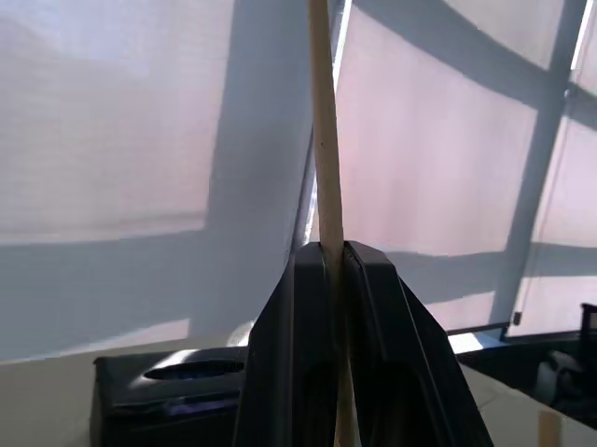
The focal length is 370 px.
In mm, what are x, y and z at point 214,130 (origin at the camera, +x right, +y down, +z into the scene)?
(-205, -228, 895)

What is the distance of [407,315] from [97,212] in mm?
843

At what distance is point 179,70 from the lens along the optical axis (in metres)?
0.820

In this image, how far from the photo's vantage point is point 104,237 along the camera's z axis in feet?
2.601

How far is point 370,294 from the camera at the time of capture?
0.069 m

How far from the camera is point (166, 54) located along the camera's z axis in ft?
2.616

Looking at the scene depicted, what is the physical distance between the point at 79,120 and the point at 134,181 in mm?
158

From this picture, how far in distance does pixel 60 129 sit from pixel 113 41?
0.685 ft

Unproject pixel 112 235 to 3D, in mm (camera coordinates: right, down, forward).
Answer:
(-408, 24, 802)

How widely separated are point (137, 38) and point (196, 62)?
130 mm

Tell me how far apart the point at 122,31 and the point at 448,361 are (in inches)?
34.87

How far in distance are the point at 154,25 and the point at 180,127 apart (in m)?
0.214

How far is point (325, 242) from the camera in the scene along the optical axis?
0.090m

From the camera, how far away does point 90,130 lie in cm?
74.6

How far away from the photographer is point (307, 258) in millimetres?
79

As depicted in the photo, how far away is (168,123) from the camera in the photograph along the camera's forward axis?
83.0 centimetres

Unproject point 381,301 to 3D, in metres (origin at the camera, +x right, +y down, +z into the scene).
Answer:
(0.015, 0.014, 0.068)

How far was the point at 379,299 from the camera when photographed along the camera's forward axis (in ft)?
0.224
